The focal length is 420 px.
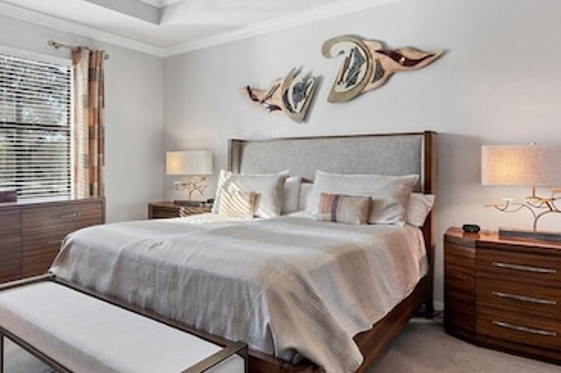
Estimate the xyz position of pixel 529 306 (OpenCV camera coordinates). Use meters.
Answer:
(1.50, 0.73, 2.94)

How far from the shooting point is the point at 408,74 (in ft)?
12.3

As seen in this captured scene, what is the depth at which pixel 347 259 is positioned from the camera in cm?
229

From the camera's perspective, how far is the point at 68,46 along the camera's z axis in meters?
4.09

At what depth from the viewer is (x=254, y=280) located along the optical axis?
71.9 inches

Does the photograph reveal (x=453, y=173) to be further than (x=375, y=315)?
Yes

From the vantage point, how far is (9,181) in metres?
3.74

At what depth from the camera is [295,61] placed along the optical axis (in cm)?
428

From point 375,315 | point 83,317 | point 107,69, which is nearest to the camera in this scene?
point 83,317

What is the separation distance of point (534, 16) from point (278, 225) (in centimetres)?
239

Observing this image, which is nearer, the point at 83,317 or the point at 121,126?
the point at 83,317

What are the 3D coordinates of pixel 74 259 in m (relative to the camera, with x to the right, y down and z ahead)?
(-1.33, 0.47, 2.53)

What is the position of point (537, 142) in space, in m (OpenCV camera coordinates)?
(1.79, -0.33, 3.33)

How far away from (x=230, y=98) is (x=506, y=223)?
9.50ft

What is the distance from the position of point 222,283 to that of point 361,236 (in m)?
1.11

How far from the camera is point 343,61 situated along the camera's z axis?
4.01m

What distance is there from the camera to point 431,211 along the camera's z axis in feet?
11.7

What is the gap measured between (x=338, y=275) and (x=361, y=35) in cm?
259

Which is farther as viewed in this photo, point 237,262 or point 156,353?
point 237,262

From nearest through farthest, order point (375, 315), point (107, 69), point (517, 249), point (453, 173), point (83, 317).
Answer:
point (83, 317), point (375, 315), point (517, 249), point (453, 173), point (107, 69)

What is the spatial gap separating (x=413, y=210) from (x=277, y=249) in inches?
60.6

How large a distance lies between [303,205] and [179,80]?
8.19 feet

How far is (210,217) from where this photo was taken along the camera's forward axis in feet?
11.5
